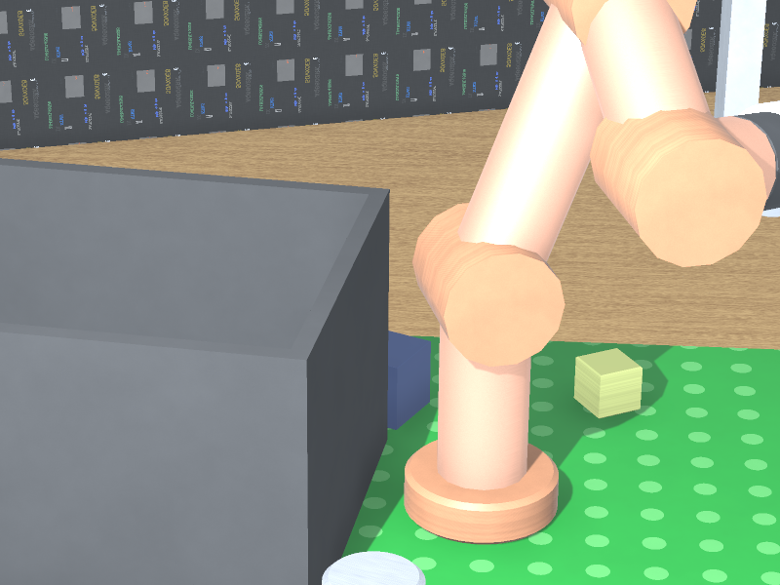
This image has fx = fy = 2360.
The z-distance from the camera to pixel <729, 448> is 1.9 meters.
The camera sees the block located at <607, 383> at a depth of 1.9 meters.
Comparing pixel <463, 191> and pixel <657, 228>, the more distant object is pixel <463, 191>.
